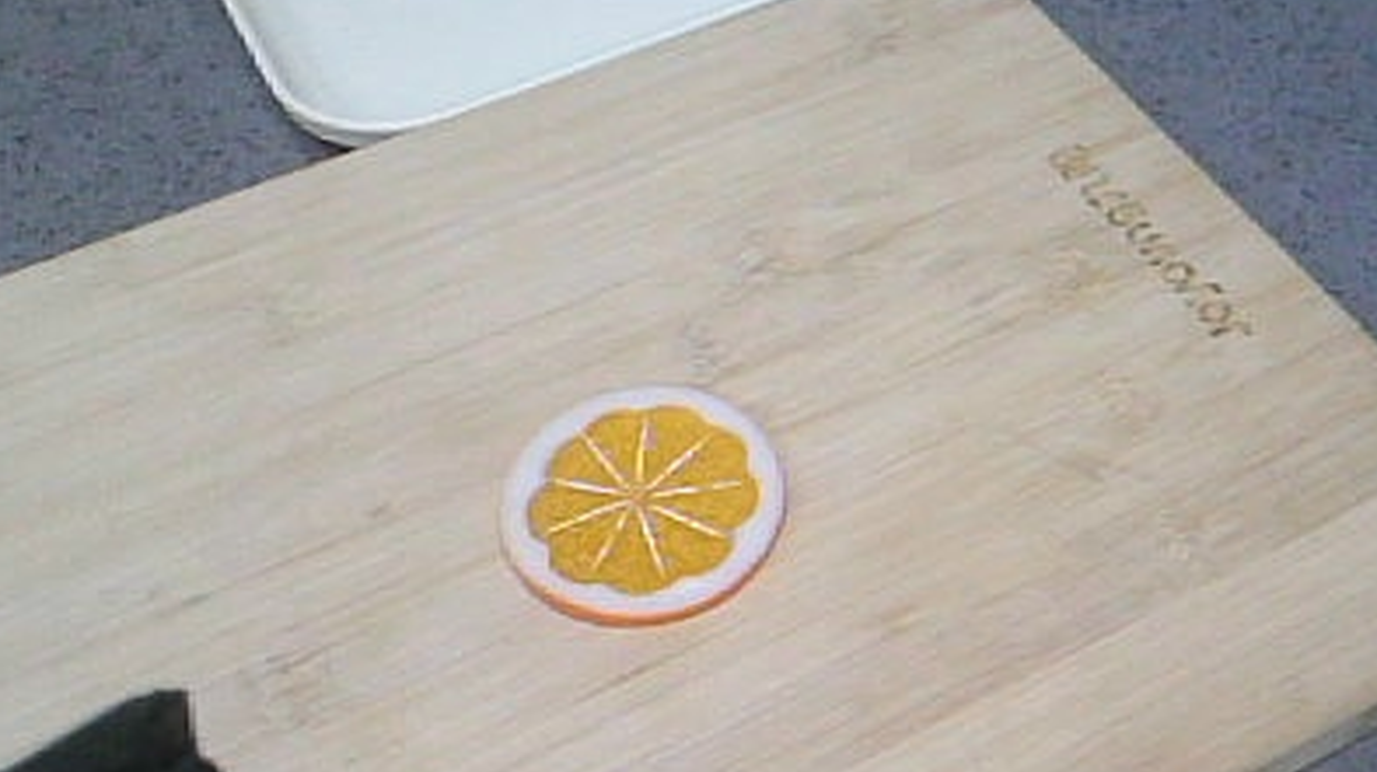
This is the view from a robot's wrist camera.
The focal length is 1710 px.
Jaw opening for the thin orange slice at pixel (648,490)? [cm] Use a full sentence. Answer: Measured across, the thin orange slice at pixel (648,490) comes to 5.7 centimeters.
Distance between the thin orange slice at pixel (648,490) and the light wooden cutting board at pixel (1137,532) please
[cm] Use a full sentence. Answer: The thin orange slice at pixel (648,490) and the light wooden cutting board at pixel (1137,532) sit about 9.9 centimeters from each other.
What is the depth value of the thin orange slice at pixel (648,490)? [cm] Use a full sentence. Answer: Looking through the camera, the thin orange slice at pixel (648,490) is about 34.8 centimeters away.
